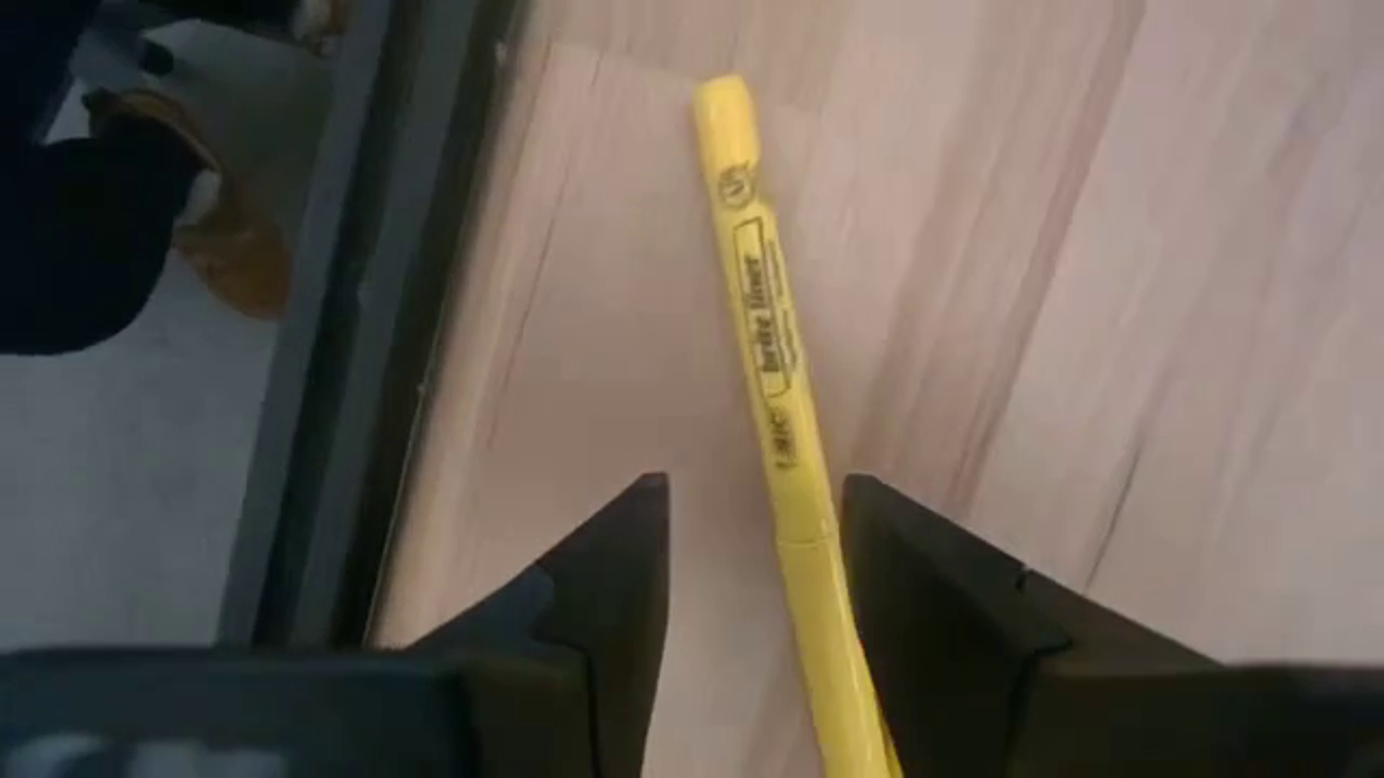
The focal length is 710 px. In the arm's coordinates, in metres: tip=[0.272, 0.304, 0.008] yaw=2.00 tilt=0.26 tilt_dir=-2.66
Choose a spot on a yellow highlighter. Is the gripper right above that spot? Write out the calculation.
Yellow highlighter: pixel (777, 411)
Going straight down, the gripper lands at: (755, 497)
Error right in the picture ~ 0.004 m
Error up in the picture ~ 0.015 m
Picture right, in the arm's axes = (cos(yaw), sin(yaw)) = (cos(2.00), sin(2.00)) = (-0.416, 0.909)
Picture up, in the arm's axes = (-sin(yaw), cos(yaw)) = (-0.909, -0.416)
Move = error right * picture right + error up * picture up = 0.004 * (-0.416, 0.909) + 0.015 * (-0.909, -0.416) = (-0.015, -0.003) m
Goal = tip + move = (0.272, 0.304) + (-0.015, -0.003) = (0.257, 0.301) m
Length of the move = sqrt((-0.015)**2 + (-0.003)**2) = 0.015 m
Lined up (within 0.02 m)? 0.015 < 0.02, so yes
